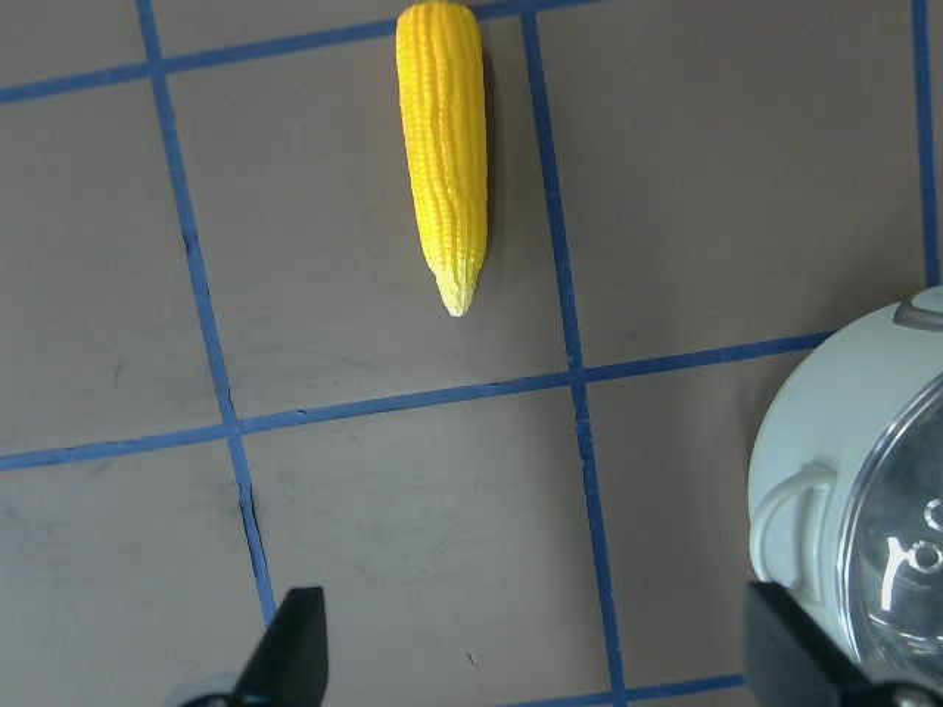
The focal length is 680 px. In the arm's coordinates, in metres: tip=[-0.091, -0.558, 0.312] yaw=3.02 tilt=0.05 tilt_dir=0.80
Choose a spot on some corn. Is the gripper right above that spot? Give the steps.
Corn: pixel (439, 69)
Spot straight below the gripper: (506, 376)
Error right in the image ~ -0.039 m
Error up in the image ~ 0.187 m
Image right, in the arm's axes = (cos(yaw), sin(yaw)) = (cos(3.02), sin(3.02)) = (-0.993, 0.121)
Image up, in the arm's axes = (-sin(yaw), cos(yaw)) = (-0.121, -0.993)
Move = error right * image right + error up * image up = -0.039 * (-0.993, 0.121) + 0.187 * (-0.121, -0.993) = (0.016, -0.190) m
New position = tip + move = (-0.091, -0.558) + (0.016, -0.190) = (-0.075, -0.748) m
Length of the move = sqrt(0.016**2 + (-0.190)**2) = 0.191 m
Lined up (within 0.02 m)? 0.191 >= 0.02, so no
